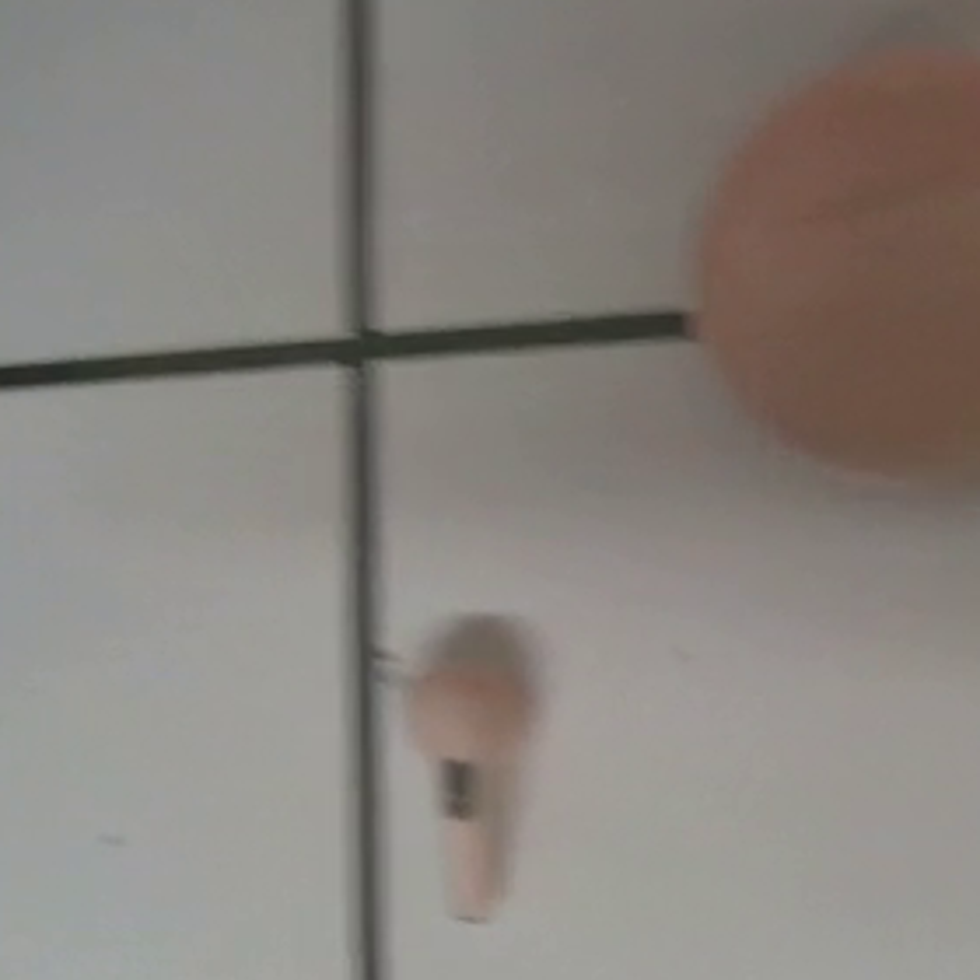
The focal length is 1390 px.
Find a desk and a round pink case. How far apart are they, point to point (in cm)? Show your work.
Desk: pixel (15, 670), depth ≈ 20.3 cm
Round pink case: pixel (911, 260), depth ≈ 16.6 cm
Difference across the image ≈ 13.6 cm
Depth difference = 20.3 − 16.6 = 3.7 cm
Total distance = √(difference across the image² + depth difference²) = √(13.6² + 3.7²) = 14.1 cm
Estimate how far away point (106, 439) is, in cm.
20.0
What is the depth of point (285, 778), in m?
0.192
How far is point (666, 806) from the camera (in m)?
0.178
